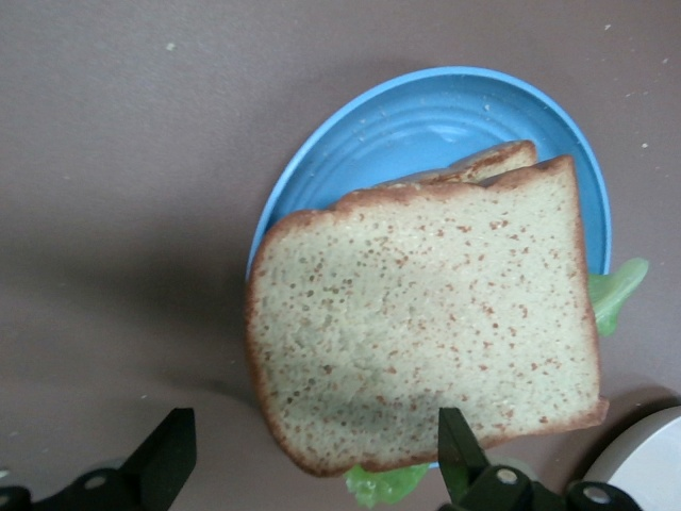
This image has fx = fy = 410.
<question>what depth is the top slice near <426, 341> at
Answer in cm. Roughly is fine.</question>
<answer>16 cm.</answer>
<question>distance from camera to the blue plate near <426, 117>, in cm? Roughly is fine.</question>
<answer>19 cm.</answer>
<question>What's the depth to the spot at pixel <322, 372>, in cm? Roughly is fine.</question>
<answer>16 cm.</answer>
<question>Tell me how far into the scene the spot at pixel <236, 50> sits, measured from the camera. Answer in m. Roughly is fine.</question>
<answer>0.17 m.</answer>
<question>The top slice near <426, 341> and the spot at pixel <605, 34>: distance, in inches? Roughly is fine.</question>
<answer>8 in.</answer>
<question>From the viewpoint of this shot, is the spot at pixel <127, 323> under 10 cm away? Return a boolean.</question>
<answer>False</answer>
